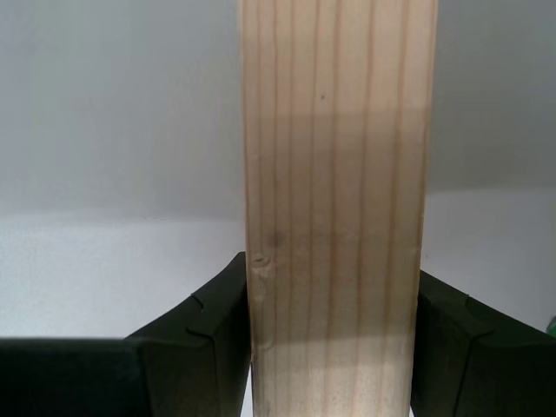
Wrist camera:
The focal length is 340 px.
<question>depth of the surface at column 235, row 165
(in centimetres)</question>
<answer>12.7 centimetres.</answer>
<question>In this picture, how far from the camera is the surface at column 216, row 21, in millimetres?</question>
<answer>116 millimetres.</answer>
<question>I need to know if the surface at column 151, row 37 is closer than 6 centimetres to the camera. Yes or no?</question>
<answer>No.</answer>
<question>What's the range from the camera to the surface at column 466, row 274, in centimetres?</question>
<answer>14.6 centimetres.</answer>
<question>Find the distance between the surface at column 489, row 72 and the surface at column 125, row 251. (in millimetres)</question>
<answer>155 millimetres.</answer>
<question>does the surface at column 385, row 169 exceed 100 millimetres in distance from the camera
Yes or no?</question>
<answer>No.</answer>
